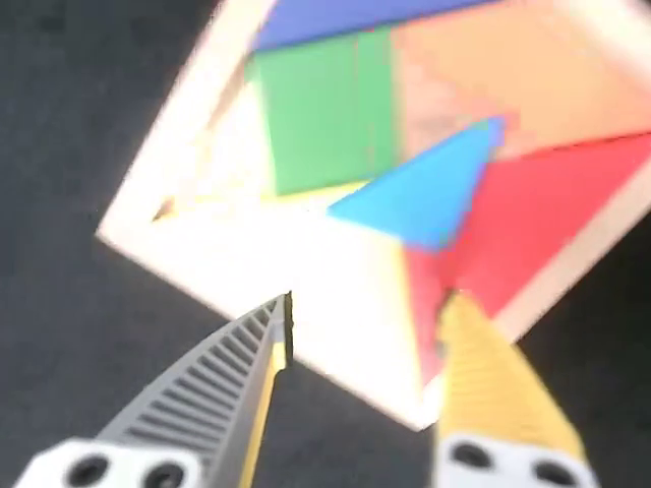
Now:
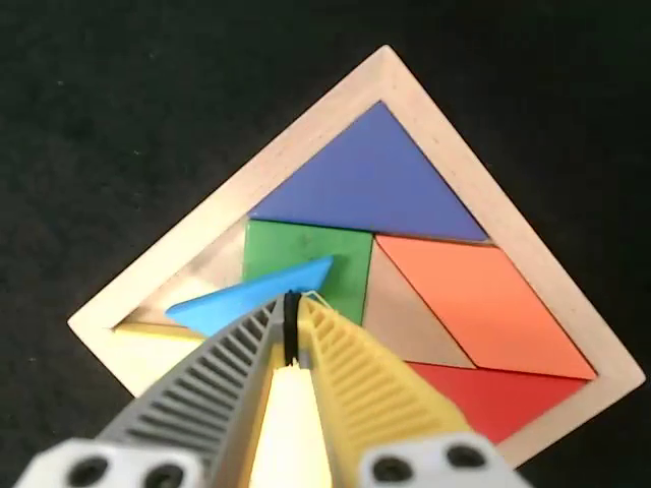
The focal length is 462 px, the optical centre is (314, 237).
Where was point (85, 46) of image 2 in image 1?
out of view
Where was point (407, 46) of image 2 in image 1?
out of view
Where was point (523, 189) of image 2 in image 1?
out of view
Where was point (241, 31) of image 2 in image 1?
out of view
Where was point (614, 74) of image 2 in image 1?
out of view
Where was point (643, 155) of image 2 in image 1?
out of view
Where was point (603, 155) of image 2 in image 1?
out of view
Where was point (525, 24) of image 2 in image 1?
out of view
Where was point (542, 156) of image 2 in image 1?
out of view
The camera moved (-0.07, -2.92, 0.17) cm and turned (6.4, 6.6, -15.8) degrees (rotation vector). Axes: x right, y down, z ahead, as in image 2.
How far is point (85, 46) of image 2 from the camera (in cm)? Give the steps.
In image 1: out of view, so can't triangulate
Depth ≈ 11.5 cm
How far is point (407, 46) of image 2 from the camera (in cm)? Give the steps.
In image 1: out of view, so can't triangulate
Depth ≈ 11.3 cm
